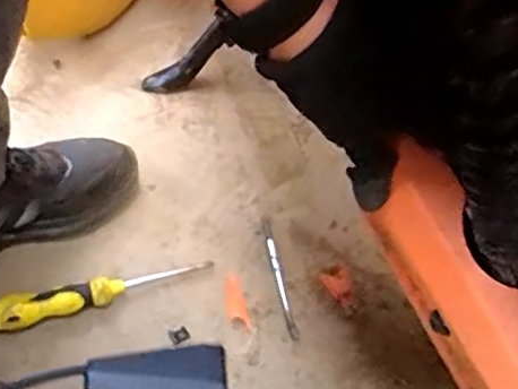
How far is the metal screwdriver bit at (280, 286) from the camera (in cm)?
60.9
